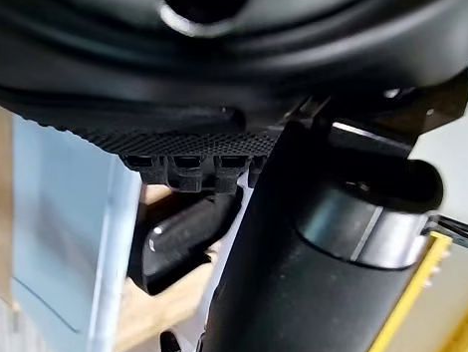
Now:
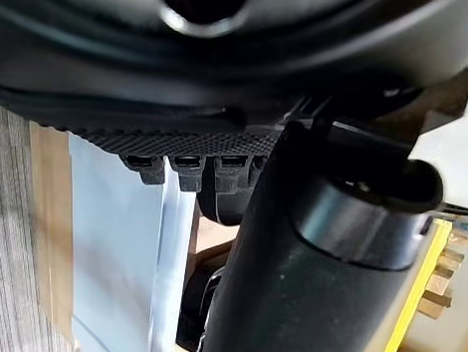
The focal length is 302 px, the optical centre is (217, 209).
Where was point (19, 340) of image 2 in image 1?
out of view
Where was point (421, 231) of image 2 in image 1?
on the gripper
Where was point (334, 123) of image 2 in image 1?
on the gripper
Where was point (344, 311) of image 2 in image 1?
on the gripper
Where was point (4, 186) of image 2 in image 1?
out of view
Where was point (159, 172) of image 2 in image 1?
on the gripper
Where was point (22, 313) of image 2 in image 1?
out of view
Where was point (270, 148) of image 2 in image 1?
on the gripper
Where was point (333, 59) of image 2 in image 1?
on the gripper
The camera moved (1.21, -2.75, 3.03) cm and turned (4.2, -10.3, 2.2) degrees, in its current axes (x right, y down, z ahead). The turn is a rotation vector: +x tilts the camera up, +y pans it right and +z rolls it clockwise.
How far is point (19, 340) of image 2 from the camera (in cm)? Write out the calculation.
Same point in image 1: out of view, so can't triangulate
Depth by eye: about 71.1 cm
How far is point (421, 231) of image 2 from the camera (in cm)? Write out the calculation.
Same point in image 1: it moves with the camera, so can't triangulate
Depth by eye: about 5.5 cm
